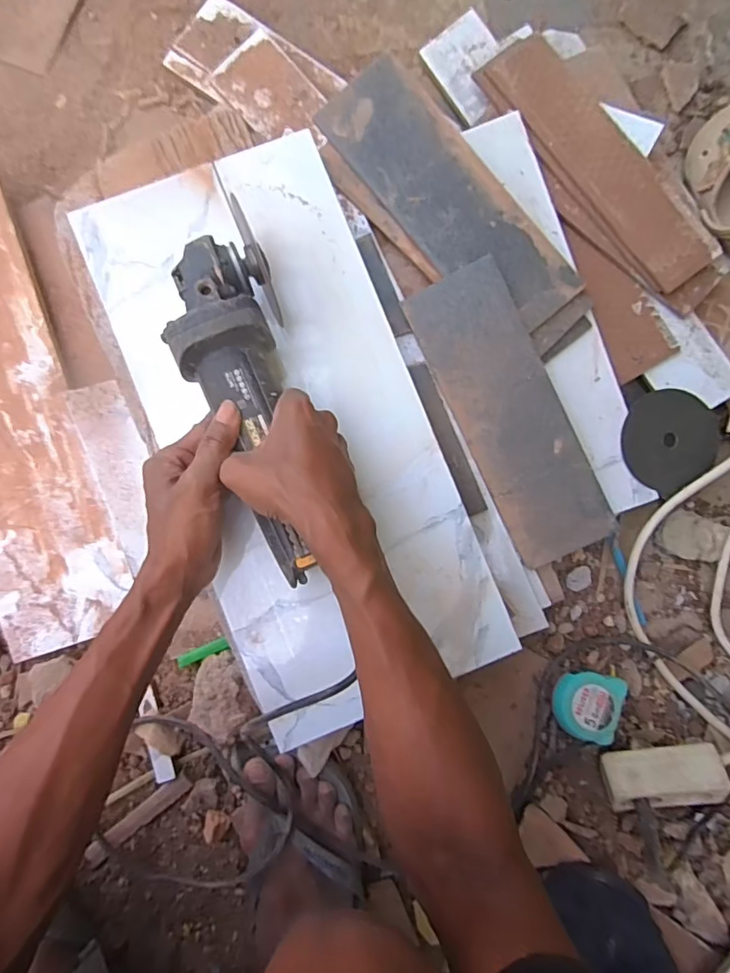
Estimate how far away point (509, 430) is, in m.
0.488
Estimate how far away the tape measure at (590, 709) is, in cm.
52.2
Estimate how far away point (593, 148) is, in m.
0.507
